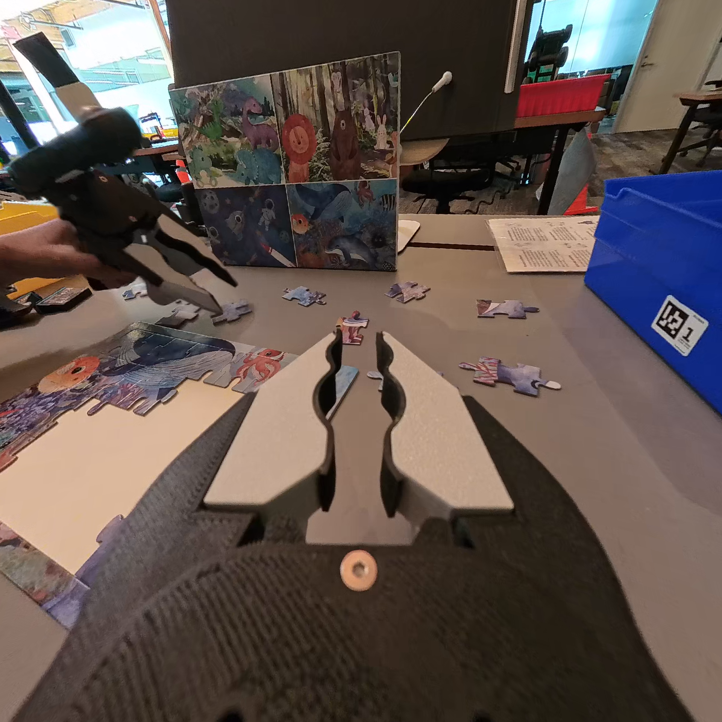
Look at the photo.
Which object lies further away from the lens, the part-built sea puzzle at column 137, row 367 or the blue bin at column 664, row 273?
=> part-built sea puzzle
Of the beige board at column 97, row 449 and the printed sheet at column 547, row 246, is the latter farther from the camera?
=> Yes
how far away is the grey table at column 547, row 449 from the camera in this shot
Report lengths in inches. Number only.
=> 7.7
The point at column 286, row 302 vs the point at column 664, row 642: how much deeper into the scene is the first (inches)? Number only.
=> 10.1
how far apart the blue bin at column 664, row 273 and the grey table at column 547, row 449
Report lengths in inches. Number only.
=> 6.8
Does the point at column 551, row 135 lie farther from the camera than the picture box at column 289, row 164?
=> Yes
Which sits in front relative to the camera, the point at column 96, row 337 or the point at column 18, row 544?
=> point at column 18, row 544
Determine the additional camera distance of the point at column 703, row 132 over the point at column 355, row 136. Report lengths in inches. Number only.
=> 138.4
